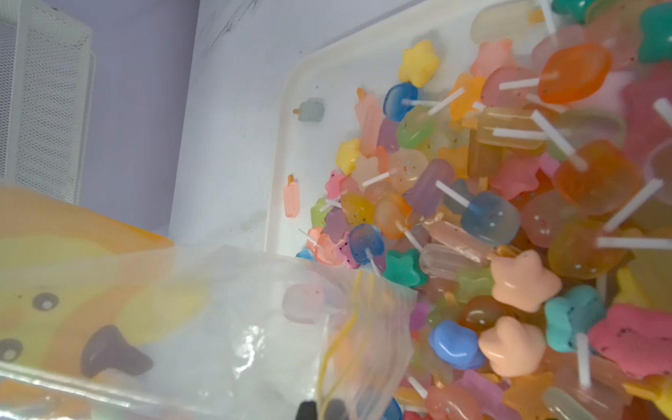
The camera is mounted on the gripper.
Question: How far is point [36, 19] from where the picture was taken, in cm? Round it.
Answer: Around 30 centimetres.

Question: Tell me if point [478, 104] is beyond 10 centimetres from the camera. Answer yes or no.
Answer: Yes.

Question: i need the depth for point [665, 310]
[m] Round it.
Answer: Around 0.11 metres.

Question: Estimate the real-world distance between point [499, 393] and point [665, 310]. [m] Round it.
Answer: Around 0.06 metres.

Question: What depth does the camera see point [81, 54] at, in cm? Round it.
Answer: Around 34 centimetres.

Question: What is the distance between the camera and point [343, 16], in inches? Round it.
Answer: Around 10 inches.

